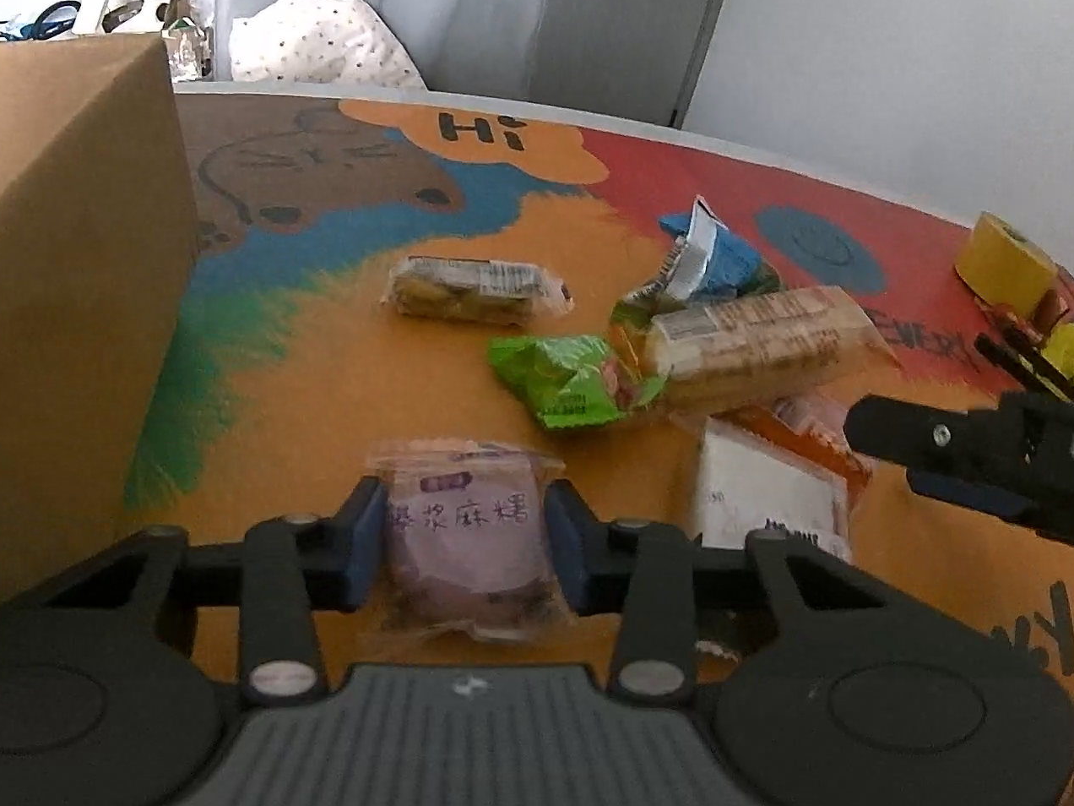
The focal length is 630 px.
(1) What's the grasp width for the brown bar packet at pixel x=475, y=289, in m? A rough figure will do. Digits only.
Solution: 0.02
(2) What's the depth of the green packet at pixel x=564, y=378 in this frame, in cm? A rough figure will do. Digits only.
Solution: 18
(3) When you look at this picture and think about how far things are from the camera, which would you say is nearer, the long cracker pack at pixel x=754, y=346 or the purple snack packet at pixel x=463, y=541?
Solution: purple snack packet
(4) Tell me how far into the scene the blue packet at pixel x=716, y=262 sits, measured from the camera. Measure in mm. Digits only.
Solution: 222
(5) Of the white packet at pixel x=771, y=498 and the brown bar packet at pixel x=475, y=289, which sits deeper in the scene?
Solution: brown bar packet
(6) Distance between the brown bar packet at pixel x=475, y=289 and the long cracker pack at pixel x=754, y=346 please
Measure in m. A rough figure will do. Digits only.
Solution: 0.10
